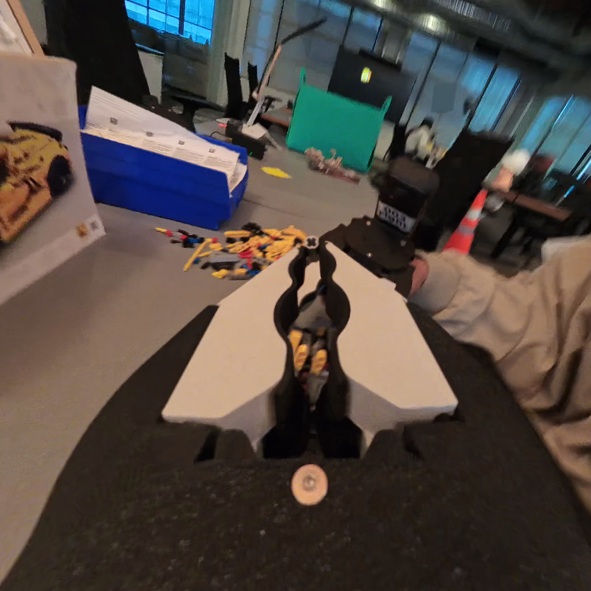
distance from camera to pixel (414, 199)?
~23.9cm

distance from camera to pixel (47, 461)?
~20.5cm

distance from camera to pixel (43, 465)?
~20.3cm

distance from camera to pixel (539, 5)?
~344.7cm

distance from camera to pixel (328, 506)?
~5.0cm

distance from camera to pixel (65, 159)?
~33.3cm

